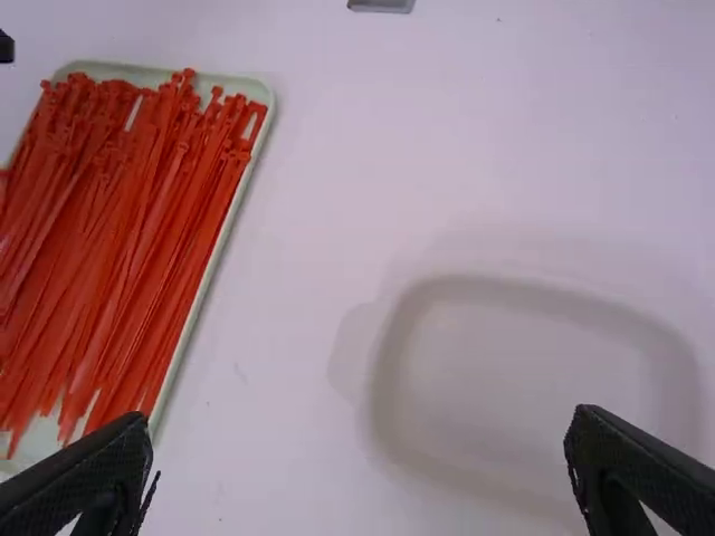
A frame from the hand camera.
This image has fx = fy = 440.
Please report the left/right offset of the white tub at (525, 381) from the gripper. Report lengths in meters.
right by 0.110
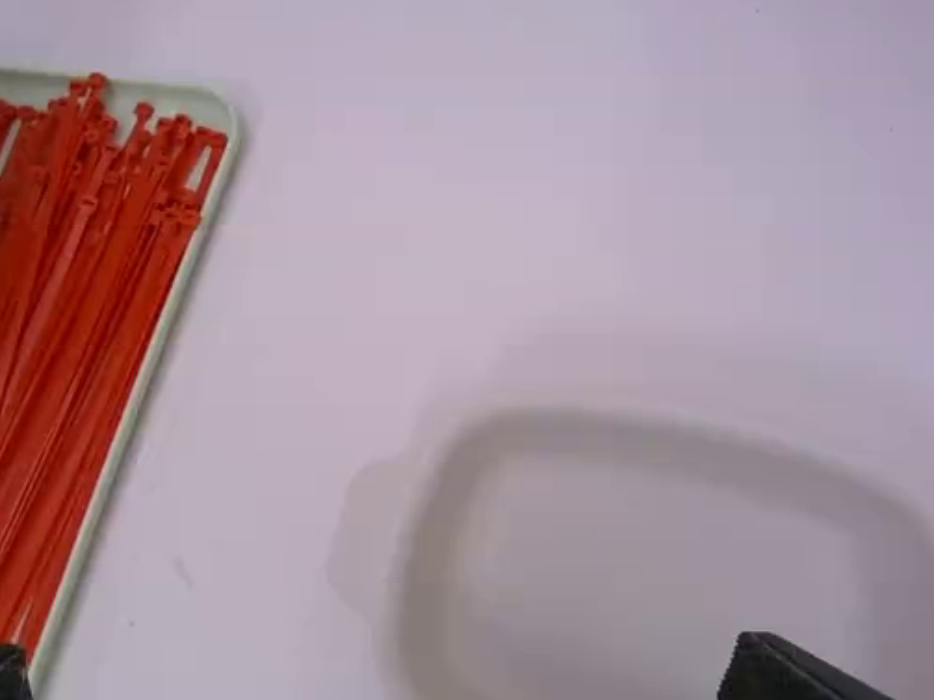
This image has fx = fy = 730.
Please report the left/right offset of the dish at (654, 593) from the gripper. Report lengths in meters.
right by 0.110
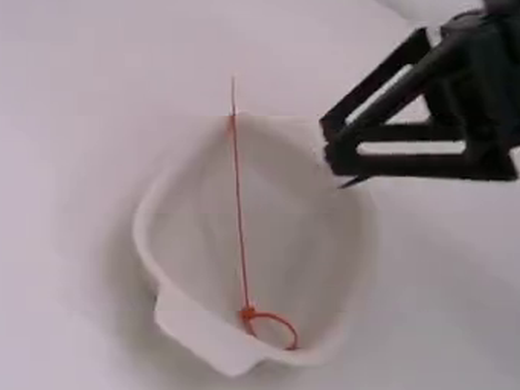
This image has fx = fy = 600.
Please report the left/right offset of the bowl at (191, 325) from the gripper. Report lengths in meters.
left by 0.022
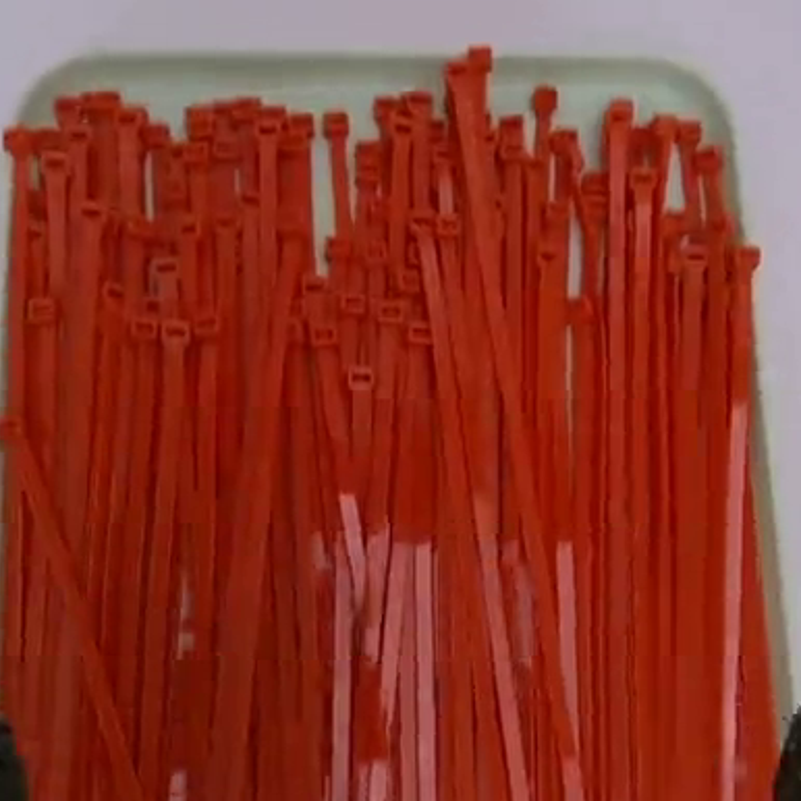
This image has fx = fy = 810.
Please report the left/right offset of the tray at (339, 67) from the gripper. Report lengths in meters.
left by 0.023
